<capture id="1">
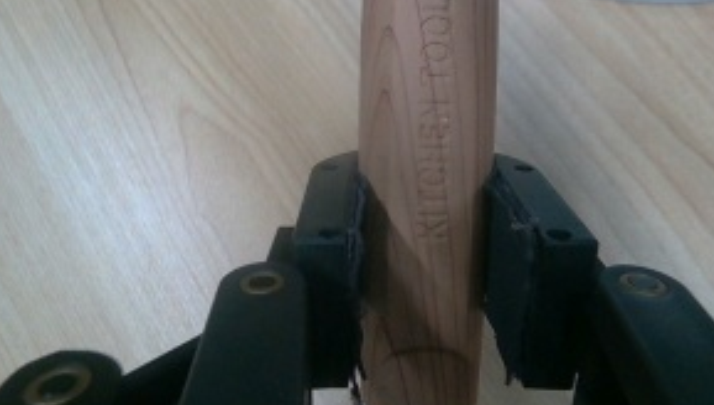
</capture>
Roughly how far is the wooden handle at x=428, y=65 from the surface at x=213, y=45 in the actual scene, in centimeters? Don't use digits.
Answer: Eleven centimetres
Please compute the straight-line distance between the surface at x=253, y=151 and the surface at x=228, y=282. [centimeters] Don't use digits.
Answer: Ten centimetres
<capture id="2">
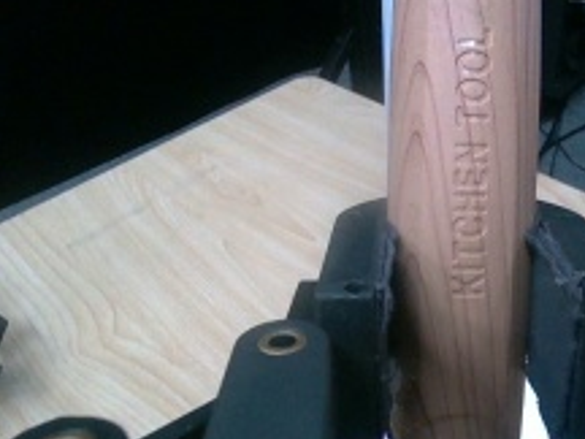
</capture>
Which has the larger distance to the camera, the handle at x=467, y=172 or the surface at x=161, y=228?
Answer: The surface at x=161, y=228
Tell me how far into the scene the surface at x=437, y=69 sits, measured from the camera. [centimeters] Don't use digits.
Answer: Eight centimetres
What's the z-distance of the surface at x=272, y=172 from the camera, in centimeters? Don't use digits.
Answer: Fifty-eight centimetres
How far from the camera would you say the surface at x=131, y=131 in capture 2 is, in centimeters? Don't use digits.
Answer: One hundred forty-six centimetres
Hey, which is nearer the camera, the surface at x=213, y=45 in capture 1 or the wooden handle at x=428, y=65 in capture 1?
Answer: The wooden handle at x=428, y=65 in capture 1
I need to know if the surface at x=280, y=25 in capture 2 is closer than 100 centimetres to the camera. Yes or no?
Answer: No
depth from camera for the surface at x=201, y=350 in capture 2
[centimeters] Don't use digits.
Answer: Forty-two centimetres
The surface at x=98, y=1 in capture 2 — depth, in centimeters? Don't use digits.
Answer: One hundred twenty-seven centimetres
